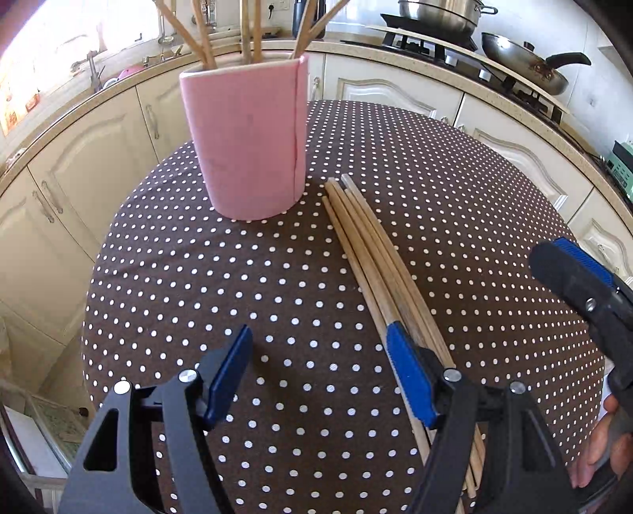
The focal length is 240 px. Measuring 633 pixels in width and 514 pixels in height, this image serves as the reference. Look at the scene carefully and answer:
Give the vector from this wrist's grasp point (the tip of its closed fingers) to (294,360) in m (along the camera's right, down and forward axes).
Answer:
(-0.012, 0.014, -0.015)

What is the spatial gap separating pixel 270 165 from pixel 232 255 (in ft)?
0.20

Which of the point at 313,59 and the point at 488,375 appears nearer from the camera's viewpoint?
the point at 488,375

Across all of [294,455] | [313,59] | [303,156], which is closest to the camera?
[294,455]

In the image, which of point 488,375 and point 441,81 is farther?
point 441,81

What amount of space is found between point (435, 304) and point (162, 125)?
895 millimetres

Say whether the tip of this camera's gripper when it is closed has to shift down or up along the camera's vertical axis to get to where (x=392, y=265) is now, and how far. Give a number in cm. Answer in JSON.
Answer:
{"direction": "up", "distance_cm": 3.4}

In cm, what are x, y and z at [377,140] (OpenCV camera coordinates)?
(6.7, -14.0, 24.4)

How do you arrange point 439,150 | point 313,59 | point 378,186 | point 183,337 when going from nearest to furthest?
point 183,337 → point 378,186 → point 439,150 → point 313,59

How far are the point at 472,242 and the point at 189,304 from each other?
204mm

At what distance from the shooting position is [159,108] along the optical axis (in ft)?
1.78

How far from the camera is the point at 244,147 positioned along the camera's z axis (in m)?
0.12

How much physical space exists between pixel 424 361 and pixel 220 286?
115 millimetres

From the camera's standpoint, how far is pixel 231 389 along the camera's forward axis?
8.0 centimetres

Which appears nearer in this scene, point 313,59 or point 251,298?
point 251,298

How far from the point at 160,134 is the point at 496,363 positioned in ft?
3.13

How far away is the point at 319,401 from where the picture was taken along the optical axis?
0.342 ft

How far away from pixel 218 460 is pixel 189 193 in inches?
7.69

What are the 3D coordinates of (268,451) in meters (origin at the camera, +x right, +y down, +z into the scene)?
(-0.024, 0.088, 0.087)

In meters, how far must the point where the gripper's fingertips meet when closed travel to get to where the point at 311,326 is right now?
0.006

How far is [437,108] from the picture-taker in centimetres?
45.1

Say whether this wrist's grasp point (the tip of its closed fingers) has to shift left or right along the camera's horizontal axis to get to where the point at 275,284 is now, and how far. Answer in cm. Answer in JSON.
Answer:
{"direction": "left", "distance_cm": 2.4}

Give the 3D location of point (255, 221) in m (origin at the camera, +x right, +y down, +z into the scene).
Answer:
(-0.044, -0.030, 0.167)

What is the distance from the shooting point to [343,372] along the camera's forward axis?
0.11m

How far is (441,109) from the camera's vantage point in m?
0.45

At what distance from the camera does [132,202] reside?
175mm

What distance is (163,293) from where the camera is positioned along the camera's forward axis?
129mm
